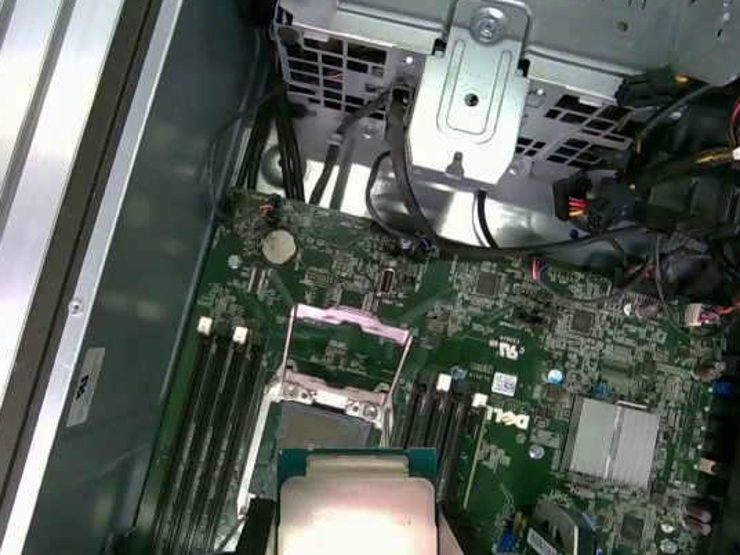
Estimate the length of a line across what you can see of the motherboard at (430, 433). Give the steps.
Real size ~ 30.9 cm
Opposite edges: (176, 376), (708, 496)
Size in the image = sqrt((708 - 176)**2 + (496 - 376)**2) = 545 px
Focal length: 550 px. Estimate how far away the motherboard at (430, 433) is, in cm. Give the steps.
Depth = focal length * real size / size in the image = 550 * 30.9 / 545 = 31.2 cm
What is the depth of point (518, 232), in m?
0.33
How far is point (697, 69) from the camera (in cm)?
22.4
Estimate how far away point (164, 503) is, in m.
0.31
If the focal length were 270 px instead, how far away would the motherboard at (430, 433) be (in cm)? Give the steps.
Depth = focal length * real size / size in the image = 270 * 30.9 / 545 = 15.3 cm
